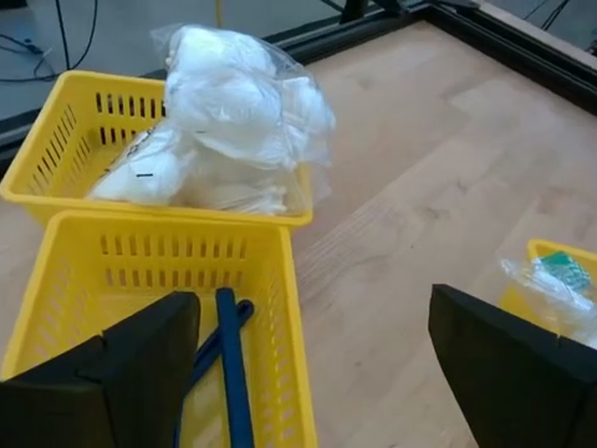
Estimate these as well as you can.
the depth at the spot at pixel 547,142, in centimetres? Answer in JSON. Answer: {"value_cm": 42.5}
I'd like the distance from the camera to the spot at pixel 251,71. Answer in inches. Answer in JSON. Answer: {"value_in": 7.6}
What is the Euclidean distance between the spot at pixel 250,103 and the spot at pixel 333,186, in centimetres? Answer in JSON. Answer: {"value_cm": 14.0}
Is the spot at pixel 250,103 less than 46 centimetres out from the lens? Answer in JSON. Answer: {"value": true}
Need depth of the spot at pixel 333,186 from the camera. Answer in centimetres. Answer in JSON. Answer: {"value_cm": 31.5}
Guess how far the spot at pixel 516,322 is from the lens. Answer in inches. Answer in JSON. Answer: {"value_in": 3.3}
